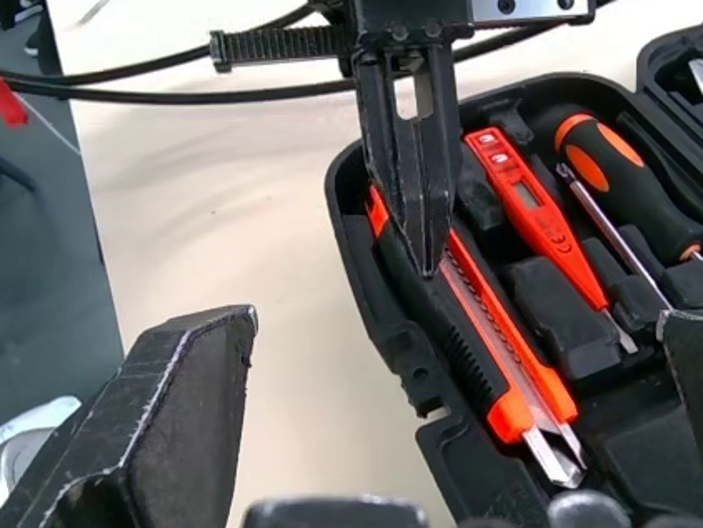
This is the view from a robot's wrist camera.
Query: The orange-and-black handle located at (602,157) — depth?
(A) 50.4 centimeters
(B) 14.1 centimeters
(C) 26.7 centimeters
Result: C
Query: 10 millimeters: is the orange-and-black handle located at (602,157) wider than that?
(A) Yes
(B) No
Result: A
